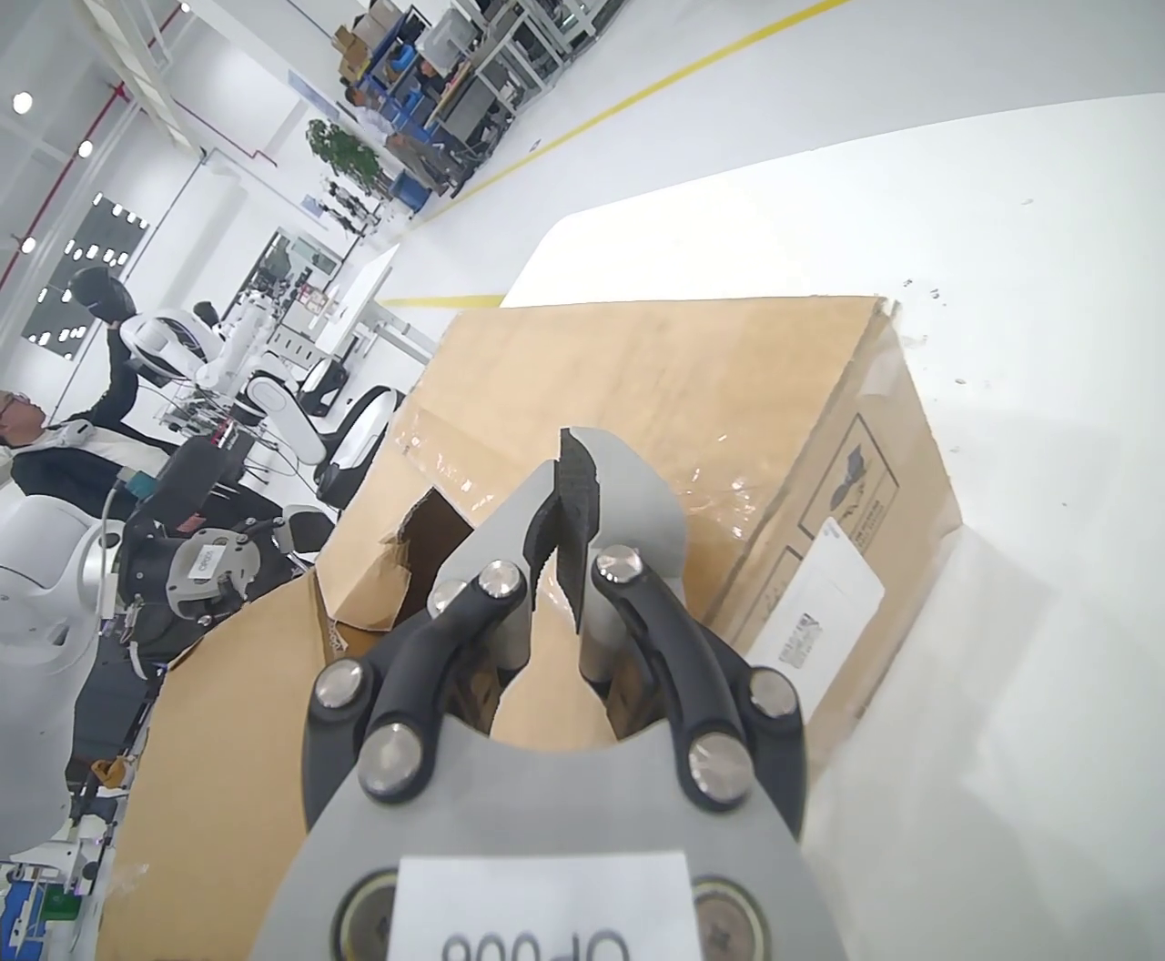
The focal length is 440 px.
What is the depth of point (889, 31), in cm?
119.0
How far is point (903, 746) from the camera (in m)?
0.18
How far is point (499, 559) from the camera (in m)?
0.09
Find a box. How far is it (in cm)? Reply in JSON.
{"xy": [758, 379], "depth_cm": 11.9}
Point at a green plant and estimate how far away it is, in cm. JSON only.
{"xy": [333, 145], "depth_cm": 492.1}
